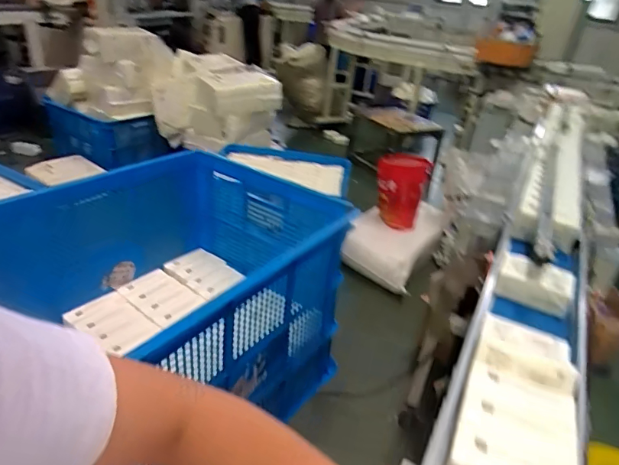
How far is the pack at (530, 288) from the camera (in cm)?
98.0
